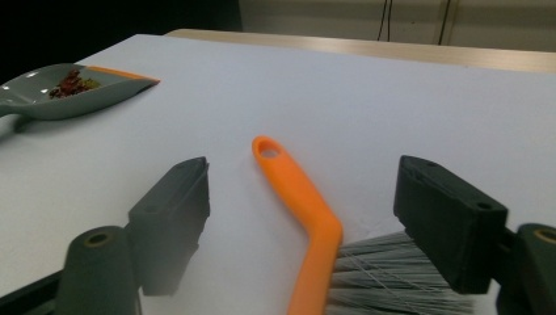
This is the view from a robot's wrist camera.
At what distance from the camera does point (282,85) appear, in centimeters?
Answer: Approximately 32.1 centimeters
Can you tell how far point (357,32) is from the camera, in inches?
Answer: Approximately 54.1 inches
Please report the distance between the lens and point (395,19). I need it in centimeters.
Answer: Approximately 127.0 centimeters
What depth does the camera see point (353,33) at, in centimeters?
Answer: Approximately 138.5 centimeters
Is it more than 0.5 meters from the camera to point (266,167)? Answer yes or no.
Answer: No
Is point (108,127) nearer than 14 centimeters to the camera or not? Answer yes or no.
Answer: No
